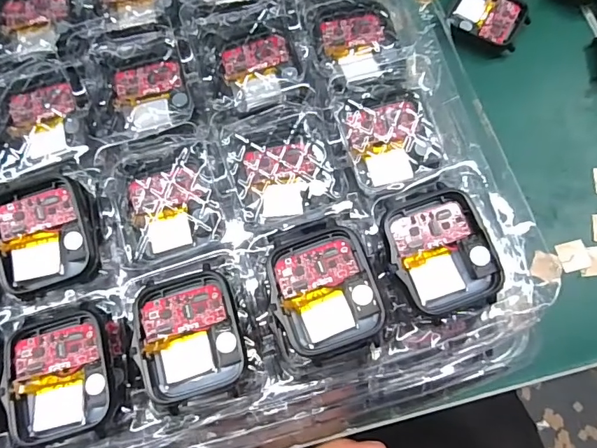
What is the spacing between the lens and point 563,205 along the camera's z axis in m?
0.253

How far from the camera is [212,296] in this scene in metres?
0.175

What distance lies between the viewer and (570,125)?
265 mm

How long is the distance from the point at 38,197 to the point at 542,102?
269mm

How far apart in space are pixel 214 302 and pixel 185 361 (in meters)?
0.023

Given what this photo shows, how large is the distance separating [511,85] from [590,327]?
143mm

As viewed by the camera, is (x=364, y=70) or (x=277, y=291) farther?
(x=364, y=70)

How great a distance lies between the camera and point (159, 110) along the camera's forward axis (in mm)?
212

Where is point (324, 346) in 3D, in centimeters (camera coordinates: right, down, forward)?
(1.0, 4.5, 17.1)

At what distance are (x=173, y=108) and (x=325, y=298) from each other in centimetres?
11.4

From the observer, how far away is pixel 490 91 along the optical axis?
0.276 m

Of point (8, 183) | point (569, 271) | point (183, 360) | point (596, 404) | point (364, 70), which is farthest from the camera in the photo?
point (596, 404)

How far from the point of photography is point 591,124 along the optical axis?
0.264 m

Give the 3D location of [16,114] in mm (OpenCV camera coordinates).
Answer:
(-128, -50, 210)

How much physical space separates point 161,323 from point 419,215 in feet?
0.345

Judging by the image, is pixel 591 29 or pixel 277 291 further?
pixel 591 29

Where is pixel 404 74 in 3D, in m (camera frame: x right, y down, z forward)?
(0.048, -0.068, 0.210)

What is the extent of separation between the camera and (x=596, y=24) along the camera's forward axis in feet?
0.913

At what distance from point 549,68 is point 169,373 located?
26.7 cm

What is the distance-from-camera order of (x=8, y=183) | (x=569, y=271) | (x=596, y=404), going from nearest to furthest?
(x=8, y=183)
(x=569, y=271)
(x=596, y=404)

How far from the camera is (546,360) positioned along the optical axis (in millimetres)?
231

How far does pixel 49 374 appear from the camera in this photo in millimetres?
171
